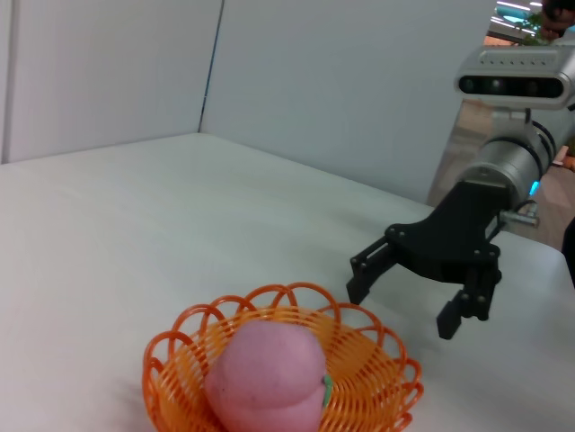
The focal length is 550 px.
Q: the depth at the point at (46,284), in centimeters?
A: approx. 35.5 centimeters
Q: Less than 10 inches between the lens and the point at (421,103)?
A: no
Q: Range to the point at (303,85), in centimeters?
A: approx. 80.1 centimeters
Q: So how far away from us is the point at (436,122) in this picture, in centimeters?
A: approx. 75.5 centimeters
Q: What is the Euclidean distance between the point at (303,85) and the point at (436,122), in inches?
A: approx. 7.7 inches
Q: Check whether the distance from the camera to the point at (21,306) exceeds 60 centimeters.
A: no
